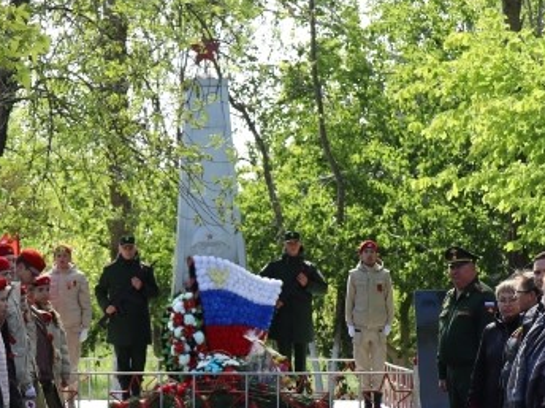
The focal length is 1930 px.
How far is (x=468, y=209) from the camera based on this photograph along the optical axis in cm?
4195

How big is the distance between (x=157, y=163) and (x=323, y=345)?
110ft

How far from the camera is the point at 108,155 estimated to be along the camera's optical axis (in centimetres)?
1815

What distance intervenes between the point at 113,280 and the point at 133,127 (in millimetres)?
9304

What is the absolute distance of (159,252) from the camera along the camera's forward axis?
48275 millimetres

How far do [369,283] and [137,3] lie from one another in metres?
10.3

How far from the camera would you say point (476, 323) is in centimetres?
1713

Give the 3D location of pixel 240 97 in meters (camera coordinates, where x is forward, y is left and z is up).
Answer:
(24.56, 0.41, 1.35)

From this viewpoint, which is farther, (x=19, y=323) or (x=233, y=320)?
(x=233, y=320)

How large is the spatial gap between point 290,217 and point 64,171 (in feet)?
93.9

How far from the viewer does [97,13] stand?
18.5 metres

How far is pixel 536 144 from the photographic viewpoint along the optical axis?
25531mm

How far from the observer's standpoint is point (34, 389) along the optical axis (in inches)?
591

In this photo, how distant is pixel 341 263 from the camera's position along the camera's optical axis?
45.0 metres

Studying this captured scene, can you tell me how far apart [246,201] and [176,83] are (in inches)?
1011

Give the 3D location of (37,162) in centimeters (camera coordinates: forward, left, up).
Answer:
(1869, 227, 40)

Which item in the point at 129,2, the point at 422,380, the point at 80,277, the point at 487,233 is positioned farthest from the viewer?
the point at 487,233

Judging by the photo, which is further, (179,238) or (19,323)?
(179,238)

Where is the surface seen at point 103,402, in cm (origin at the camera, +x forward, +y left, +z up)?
(2945, 258, -304)

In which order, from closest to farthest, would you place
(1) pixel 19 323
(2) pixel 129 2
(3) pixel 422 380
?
(1) pixel 19 323, (2) pixel 129 2, (3) pixel 422 380

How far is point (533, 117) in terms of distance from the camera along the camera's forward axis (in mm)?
25408

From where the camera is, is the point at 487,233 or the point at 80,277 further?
the point at 487,233

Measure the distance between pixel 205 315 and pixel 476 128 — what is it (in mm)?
4756
